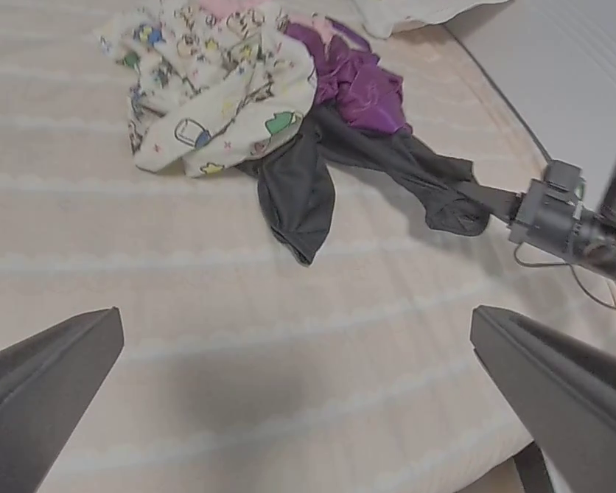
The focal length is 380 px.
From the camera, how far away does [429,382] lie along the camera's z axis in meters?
0.394

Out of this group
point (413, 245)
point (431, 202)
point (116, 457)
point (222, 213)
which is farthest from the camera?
point (413, 245)

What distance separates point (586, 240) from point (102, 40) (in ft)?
1.988

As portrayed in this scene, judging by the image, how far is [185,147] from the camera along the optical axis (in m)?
0.336

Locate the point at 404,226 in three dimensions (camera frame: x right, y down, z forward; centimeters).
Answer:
(12.4, -2.3, 49.3)

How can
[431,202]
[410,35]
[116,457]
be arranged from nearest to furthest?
[116,457] → [431,202] → [410,35]

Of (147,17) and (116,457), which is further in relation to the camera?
(147,17)

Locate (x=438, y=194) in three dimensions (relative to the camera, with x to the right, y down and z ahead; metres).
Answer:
(0.148, -0.054, 0.424)

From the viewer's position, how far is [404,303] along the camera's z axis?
0.431 m

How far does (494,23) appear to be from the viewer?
81.1cm

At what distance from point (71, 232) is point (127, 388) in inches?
5.48

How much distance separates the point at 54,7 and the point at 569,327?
0.889 m

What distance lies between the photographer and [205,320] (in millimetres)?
331

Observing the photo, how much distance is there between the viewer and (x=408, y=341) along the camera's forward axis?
408 millimetres

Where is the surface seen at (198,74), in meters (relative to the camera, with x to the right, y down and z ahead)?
(-0.122, -0.185, 0.380)

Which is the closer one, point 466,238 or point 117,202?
point 117,202

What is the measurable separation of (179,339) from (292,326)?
0.338ft

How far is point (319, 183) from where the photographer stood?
44.1 centimetres

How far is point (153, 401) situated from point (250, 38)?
0.396 meters

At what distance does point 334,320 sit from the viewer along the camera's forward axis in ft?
1.264

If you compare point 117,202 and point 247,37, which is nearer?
point 117,202

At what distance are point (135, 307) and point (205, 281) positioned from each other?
0.217 feet

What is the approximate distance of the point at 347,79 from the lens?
0.437m
